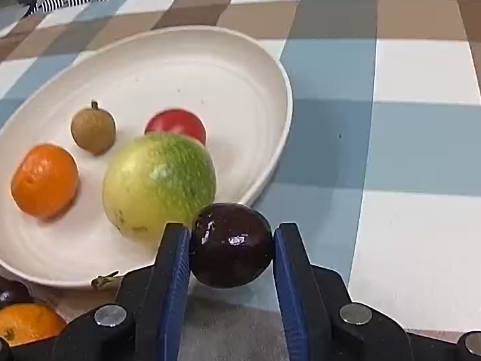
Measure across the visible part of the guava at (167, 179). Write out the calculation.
Actual size ≈ 5.0 cm
Opposite edges: (104, 206), (211, 161)
Apparent size = √((211 − 104)² + (206 − 161)²) = 116 px
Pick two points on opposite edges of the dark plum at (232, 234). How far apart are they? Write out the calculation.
Actual size ≈ 2.6 cm
Opposite edges: (232, 203), (232, 288)
Apparent size = 288 − 203 = 85 px
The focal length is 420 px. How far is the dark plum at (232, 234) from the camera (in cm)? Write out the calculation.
Distance from the camera = focal length × actual size / apparent size = 420 × 2.6 / 85 = 12.8 cm
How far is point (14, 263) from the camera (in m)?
0.18
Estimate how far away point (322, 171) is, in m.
0.20
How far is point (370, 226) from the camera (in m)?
0.17
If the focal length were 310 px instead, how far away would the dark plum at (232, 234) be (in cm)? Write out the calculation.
Distance from the camera = focal length × actual size / apparent size = 310 × 2.6 / 85 = 9.5 cm
